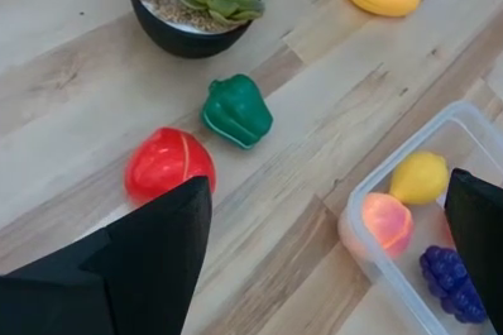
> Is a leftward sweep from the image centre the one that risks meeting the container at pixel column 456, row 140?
no
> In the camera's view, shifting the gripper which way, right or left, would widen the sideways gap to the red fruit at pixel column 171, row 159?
right
